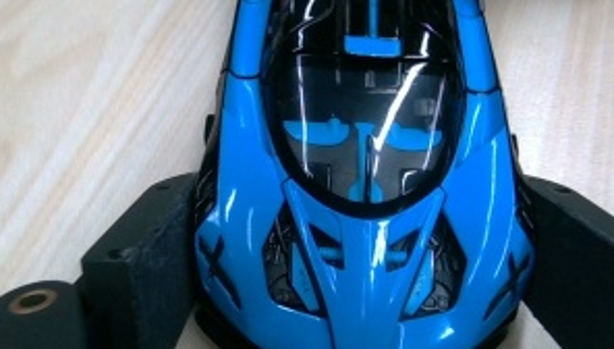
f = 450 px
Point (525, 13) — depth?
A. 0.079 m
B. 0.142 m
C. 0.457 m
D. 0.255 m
B
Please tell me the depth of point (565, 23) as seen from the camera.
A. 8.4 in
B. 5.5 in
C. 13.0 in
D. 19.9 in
B
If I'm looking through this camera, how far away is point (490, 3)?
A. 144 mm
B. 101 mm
A
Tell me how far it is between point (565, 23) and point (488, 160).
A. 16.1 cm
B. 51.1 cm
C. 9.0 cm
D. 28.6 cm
C
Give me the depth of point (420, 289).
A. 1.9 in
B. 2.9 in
B
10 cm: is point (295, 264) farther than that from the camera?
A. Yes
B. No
B
